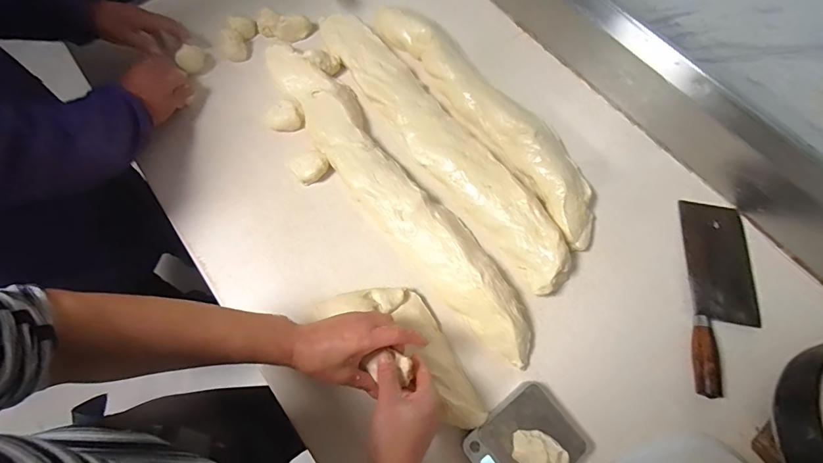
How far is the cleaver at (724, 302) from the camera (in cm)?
59.0
